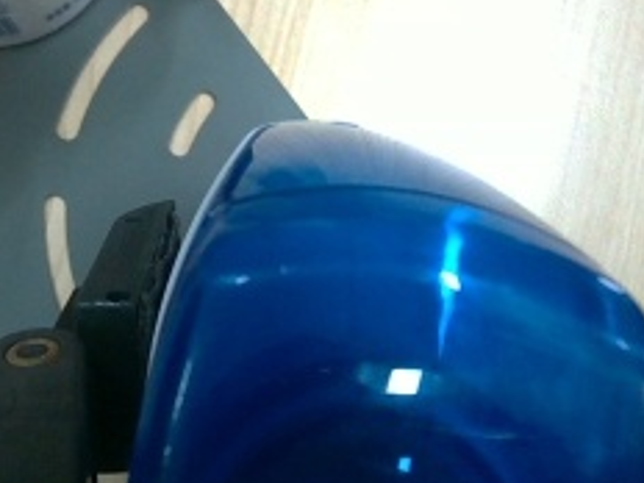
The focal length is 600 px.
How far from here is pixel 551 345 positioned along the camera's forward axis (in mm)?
64

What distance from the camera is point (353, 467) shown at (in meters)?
0.064

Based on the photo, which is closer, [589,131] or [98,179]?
[98,179]

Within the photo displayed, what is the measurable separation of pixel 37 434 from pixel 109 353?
2.3 cm

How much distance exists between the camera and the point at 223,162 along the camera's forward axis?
0.702 feet

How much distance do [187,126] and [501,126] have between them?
115mm

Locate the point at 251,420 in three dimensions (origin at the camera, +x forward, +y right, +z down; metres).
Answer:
(0.063, -0.008, 0.019)

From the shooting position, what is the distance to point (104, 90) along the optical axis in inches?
8.19

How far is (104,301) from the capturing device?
0.084 metres

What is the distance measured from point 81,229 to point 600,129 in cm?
19.4

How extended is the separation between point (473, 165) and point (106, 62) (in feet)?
0.455

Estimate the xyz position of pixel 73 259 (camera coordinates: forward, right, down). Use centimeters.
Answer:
(20.3, -8.8, 0.6)

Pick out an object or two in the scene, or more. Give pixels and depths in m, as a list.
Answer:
- table (528, 26): 0.238 m

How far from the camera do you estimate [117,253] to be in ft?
0.322

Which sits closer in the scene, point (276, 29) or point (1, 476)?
point (1, 476)

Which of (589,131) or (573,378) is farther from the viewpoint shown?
(589,131)

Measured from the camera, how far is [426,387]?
0.064m

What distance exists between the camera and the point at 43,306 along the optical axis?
0.201 metres
